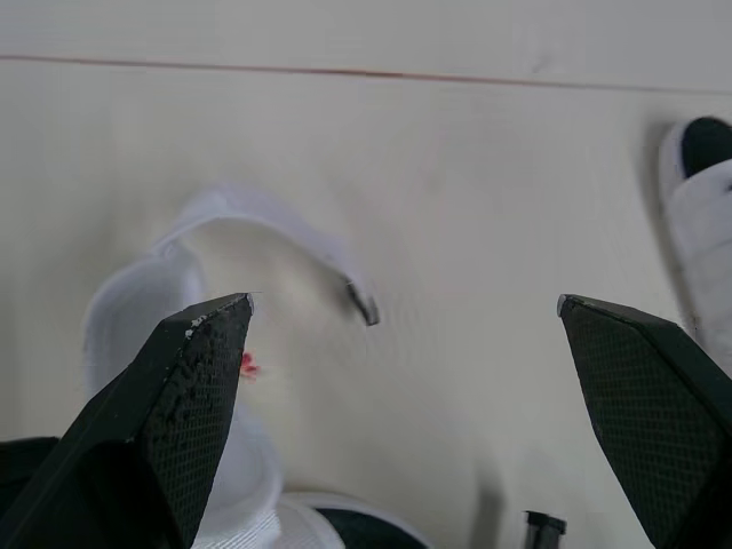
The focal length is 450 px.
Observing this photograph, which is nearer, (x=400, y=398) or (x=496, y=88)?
(x=400, y=398)

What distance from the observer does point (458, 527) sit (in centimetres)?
19.3

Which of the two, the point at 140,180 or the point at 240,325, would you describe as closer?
the point at 240,325

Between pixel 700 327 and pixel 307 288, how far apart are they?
0.242 m

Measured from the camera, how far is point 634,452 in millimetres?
74

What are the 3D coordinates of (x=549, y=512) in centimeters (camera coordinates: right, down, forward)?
(8.1, 10.5, 19.9)

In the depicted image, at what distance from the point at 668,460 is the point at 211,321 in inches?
2.97

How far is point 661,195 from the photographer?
287 millimetres

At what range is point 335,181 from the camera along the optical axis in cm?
20.9

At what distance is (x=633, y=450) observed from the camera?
0.074 meters

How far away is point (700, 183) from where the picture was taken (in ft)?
0.874

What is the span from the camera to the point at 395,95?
236 mm

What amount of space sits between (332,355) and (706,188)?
242 millimetres

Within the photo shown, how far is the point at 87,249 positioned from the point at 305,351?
90mm

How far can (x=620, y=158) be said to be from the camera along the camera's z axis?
0.950 feet

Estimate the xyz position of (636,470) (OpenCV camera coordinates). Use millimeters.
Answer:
(44, 32, 74)

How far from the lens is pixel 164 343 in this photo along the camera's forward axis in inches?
2.74

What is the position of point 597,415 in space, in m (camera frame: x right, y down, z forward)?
(0.044, 0.027, 0.086)

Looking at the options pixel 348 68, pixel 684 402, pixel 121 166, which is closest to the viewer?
pixel 684 402

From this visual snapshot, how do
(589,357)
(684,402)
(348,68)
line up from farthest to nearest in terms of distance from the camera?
1. (348,68)
2. (589,357)
3. (684,402)

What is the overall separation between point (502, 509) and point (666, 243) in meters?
0.201

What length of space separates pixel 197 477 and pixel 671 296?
298 millimetres

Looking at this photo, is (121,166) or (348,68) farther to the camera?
(348,68)
